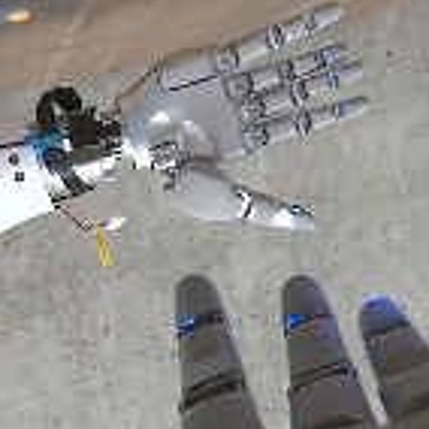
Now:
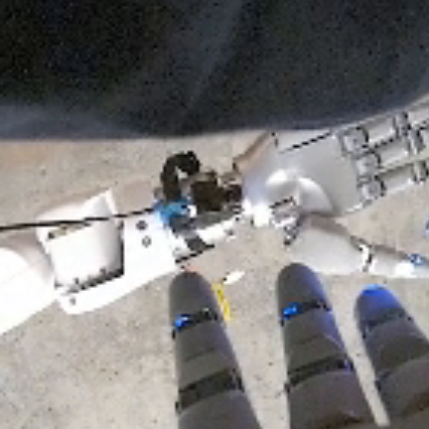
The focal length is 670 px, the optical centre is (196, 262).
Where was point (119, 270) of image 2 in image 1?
out of view
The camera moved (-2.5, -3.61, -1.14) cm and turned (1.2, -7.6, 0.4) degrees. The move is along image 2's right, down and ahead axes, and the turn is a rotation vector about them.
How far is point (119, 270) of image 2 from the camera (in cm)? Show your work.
Same point in image 1: out of view, so can't triangulate
Depth by eye ≈ 57.5 cm
